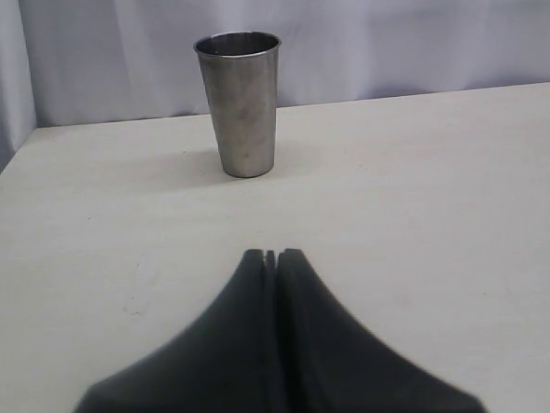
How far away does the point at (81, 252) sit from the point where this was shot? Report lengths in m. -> around 0.426 m
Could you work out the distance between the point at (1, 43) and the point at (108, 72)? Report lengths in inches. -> around 4.9 in
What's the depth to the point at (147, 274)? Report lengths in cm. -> around 39.7 cm
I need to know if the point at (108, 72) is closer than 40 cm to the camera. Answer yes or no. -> no
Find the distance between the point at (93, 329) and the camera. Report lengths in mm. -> around 352 mm
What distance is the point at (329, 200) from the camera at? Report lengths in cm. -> around 46.8 cm
